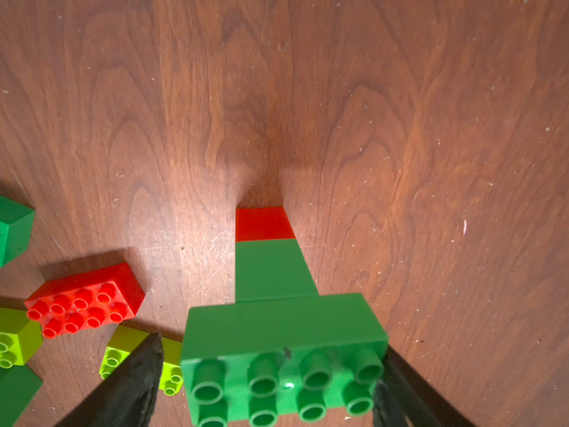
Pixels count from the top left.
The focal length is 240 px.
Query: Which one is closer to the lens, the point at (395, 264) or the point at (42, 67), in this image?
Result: The point at (42, 67).
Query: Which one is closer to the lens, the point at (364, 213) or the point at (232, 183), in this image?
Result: The point at (232, 183).
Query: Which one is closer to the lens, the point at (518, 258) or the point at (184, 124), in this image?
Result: The point at (184, 124).
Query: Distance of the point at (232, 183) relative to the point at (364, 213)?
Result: 0.095m.
